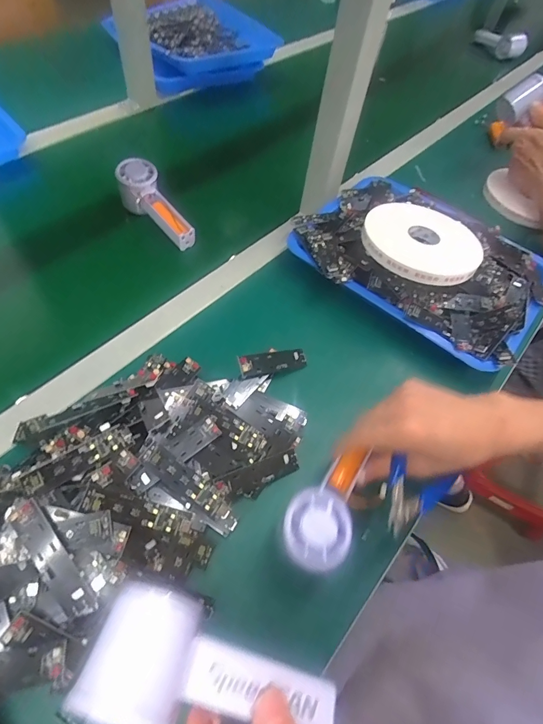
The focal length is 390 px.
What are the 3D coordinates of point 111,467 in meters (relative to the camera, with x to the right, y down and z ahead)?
(-0.135, 0.090, 0.330)

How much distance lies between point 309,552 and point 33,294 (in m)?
0.86

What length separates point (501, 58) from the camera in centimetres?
122.0

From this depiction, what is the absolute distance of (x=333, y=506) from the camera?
1.088 ft

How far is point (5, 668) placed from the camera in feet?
0.87

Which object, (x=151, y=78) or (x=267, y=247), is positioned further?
(x=151, y=78)

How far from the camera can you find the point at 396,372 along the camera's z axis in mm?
531

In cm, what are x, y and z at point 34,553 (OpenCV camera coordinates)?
(-18.0, 14.5, 29.4)

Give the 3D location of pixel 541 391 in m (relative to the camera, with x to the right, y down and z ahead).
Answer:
(0.521, 0.058, 0.751)

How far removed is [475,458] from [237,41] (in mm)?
1054

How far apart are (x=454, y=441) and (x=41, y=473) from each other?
34.7cm

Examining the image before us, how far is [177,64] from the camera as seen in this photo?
30.33 inches

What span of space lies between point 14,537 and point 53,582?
0.149 feet

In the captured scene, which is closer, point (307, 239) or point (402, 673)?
point (402, 673)

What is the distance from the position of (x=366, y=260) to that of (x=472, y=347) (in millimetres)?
173

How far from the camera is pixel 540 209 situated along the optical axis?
0.65m

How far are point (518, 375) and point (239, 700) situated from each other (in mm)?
768

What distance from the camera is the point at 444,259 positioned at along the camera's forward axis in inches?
19.76

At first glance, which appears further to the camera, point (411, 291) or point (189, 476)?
point (411, 291)

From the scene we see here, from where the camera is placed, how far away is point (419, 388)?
35.3 centimetres

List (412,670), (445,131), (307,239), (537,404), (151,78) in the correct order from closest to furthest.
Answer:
(412,670)
(537,404)
(307,239)
(151,78)
(445,131)

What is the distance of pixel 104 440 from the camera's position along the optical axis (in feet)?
1.14

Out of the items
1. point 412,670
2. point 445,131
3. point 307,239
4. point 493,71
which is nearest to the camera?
point 412,670
